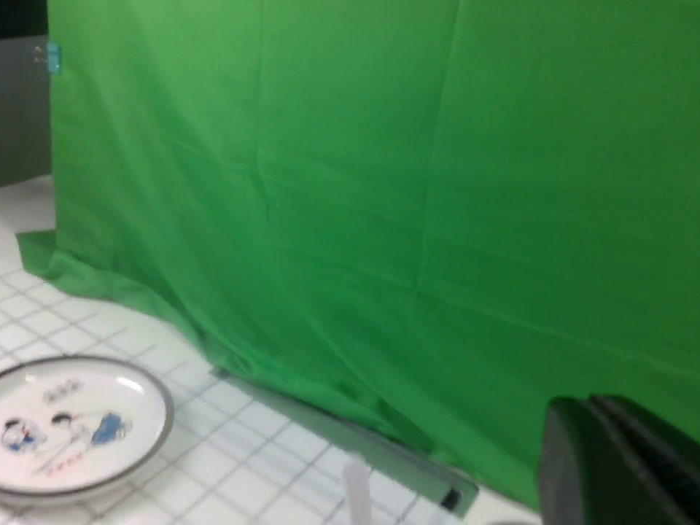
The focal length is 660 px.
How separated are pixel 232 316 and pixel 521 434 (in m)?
0.339

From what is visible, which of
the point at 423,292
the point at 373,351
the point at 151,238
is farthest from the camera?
the point at 151,238

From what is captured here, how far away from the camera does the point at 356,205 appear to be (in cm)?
60.8

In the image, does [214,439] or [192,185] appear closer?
[214,439]

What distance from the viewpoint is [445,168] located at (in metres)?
0.548

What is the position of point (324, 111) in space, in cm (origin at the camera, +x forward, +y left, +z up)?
(59.6, 2.3, 13.6)

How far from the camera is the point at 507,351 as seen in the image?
0.570 m

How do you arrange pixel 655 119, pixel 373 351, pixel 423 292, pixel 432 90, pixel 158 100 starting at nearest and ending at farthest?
pixel 655 119
pixel 432 90
pixel 423 292
pixel 373 351
pixel 158 100

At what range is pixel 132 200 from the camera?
0.782m

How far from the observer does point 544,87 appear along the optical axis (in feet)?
1.597

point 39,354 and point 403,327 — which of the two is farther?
point 39,354

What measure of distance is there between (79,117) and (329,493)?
0.520 metres

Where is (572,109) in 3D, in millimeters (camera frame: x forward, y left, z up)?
(481, -160, 110)

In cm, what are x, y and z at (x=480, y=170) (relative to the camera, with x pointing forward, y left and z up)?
(53.3, -10.5, 7.4)

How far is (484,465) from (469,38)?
376 mm

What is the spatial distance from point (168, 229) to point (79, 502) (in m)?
0.318

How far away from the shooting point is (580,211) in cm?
50.1

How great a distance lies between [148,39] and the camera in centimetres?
69.3

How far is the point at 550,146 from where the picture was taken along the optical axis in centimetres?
49.7

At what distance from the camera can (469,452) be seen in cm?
61.8

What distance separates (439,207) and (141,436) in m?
0.341

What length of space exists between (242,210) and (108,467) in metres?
0.277

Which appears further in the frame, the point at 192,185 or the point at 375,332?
the point at 192,185
